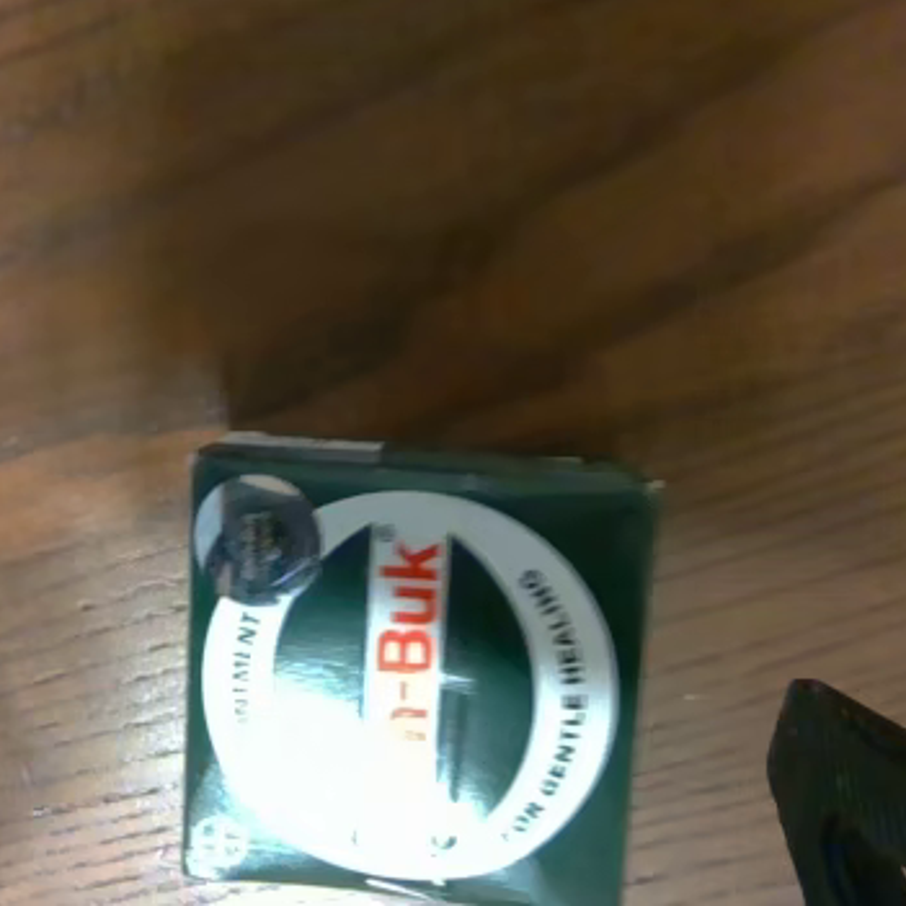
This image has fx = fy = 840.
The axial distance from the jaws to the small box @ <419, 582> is 2 cm.
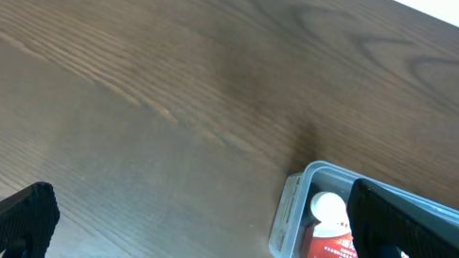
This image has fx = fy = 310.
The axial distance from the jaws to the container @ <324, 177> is 20 cm.
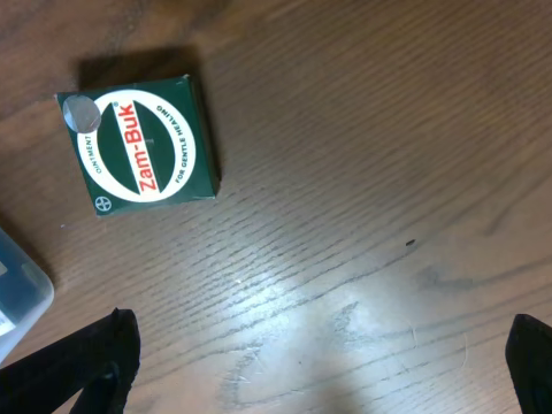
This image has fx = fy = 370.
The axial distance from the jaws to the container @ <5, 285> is 9 cm.
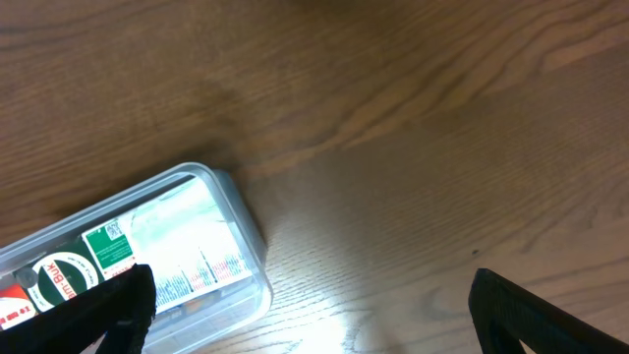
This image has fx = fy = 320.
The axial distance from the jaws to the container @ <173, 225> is 16 cm.
